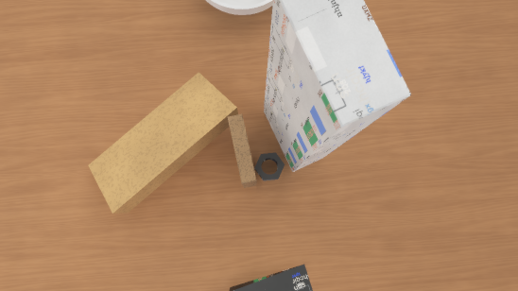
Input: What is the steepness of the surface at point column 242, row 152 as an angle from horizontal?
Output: 0°.
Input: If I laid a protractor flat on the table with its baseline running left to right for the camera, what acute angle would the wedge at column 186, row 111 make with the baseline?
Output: 41°.
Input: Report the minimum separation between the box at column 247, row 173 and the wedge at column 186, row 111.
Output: 0.8 centimeters.
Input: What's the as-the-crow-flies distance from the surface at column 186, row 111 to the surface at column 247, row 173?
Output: 10.4 centimeters.
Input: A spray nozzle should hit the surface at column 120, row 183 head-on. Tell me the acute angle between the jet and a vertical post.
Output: 33°.
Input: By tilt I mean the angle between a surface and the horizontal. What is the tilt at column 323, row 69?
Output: 0°.
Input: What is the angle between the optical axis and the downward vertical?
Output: 9°.
